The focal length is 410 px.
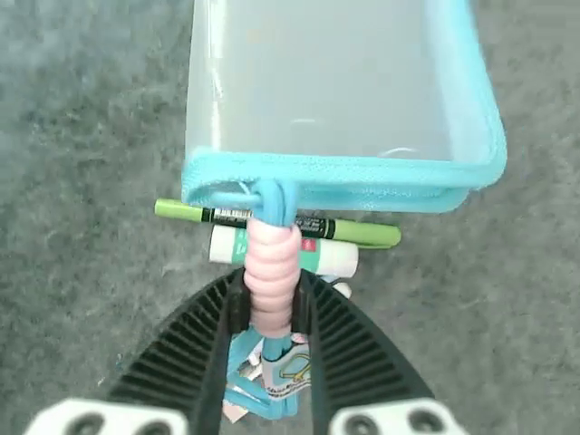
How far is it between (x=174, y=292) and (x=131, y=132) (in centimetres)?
9.4

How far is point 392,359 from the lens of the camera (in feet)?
0.302

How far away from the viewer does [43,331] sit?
0.230m

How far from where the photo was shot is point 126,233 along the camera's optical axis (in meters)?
0.235

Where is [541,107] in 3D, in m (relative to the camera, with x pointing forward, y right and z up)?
(0.269, 0.167, 0.069)

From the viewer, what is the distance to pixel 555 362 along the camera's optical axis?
0.275 metres

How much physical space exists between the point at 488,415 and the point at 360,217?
0.513ft

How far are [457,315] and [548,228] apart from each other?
0.278ft

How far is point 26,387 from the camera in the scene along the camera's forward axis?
0.230 m

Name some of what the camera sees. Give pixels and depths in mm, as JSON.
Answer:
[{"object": "white stick", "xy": [339, 259], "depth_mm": 240}]

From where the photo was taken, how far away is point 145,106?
23.4 centimetres

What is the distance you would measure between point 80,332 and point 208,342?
16.8 cm

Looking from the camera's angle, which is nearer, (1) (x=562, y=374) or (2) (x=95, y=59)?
(2) (x=95, y=59)

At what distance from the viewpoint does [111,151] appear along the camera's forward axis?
0.232 m

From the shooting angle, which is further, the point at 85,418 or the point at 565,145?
the point at 565,145

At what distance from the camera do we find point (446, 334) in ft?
0.865

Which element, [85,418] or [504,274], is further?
[504,274]

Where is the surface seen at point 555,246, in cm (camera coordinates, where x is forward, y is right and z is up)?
(27.3, 17.9, -2.2)
